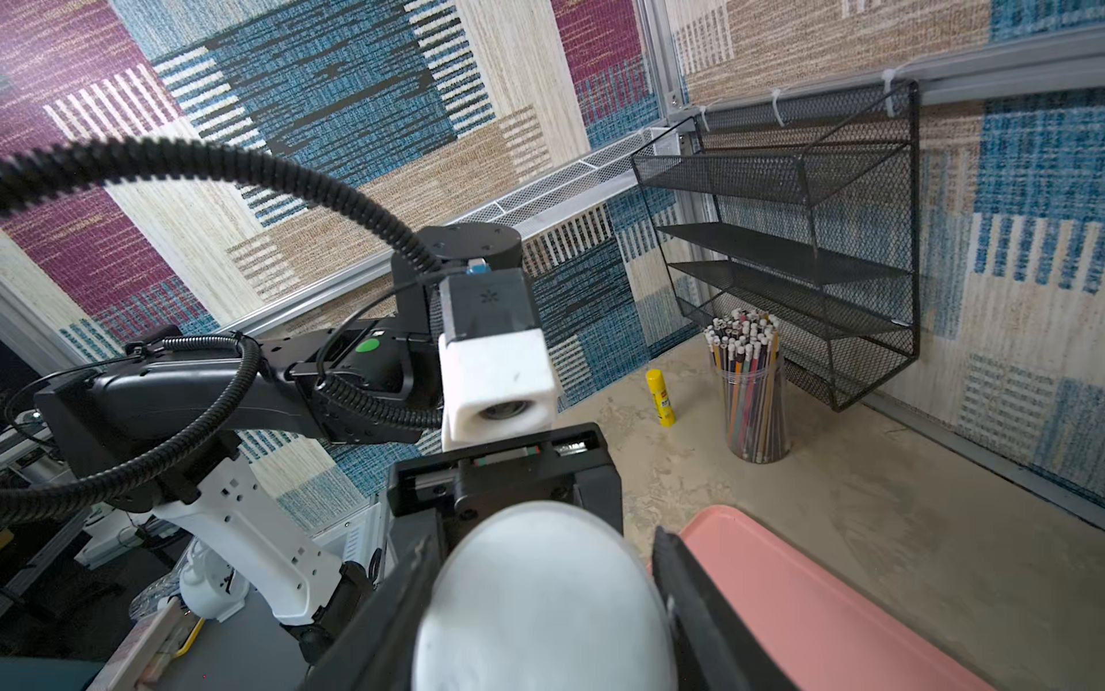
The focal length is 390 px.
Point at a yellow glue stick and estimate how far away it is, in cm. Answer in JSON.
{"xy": [654, 375], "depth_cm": 61.8}
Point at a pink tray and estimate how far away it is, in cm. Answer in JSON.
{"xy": [834, 641], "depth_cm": 36.1}
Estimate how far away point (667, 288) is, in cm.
83.8
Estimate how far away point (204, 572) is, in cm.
66.1
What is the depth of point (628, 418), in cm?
70.1
